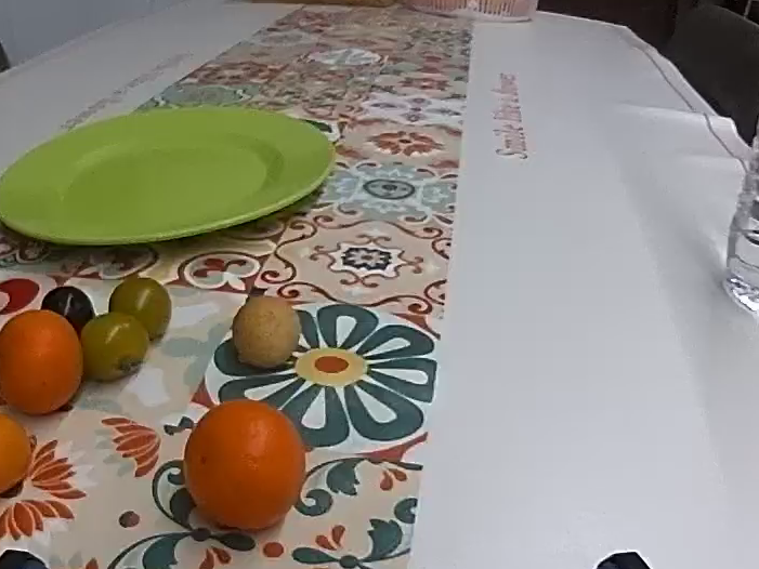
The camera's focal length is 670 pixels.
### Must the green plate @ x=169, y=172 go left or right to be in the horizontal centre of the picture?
Right

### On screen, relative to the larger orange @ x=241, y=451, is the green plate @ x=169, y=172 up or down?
Up

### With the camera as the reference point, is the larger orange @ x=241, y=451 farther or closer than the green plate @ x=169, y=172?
Closer

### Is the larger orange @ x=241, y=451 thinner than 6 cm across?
Yes

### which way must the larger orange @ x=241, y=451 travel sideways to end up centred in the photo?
Right

